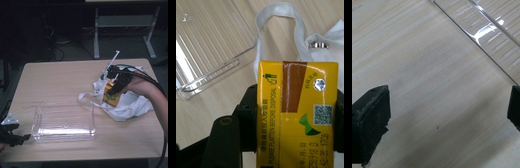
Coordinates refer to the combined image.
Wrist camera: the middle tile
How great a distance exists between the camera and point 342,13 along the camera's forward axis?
10.84 inches

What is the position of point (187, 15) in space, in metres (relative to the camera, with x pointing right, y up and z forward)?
(-0.128, 0.124, 0.286)

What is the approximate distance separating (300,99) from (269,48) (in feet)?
0.707

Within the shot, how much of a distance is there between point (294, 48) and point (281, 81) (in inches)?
8.54

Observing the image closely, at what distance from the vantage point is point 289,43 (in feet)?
0.901

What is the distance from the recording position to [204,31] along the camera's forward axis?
0.925ft

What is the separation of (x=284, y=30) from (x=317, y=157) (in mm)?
247

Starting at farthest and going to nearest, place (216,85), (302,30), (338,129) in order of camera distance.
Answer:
1. (216,85)
2. (302,30)
3. (338,129)

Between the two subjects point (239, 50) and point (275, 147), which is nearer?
point (275, 147)

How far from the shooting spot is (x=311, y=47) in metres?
0.256

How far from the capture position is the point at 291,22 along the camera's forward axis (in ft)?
0.912

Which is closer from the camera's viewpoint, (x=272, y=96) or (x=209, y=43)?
(x=272, y=96)

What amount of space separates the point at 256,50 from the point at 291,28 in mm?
77

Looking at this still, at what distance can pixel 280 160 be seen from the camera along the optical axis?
7.4 centimetres

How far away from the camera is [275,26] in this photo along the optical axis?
0.279 m

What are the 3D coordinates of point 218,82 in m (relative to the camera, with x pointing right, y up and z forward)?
(-0.071, 0.002, 0.274)

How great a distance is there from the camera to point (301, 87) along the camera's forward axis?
0.237ft
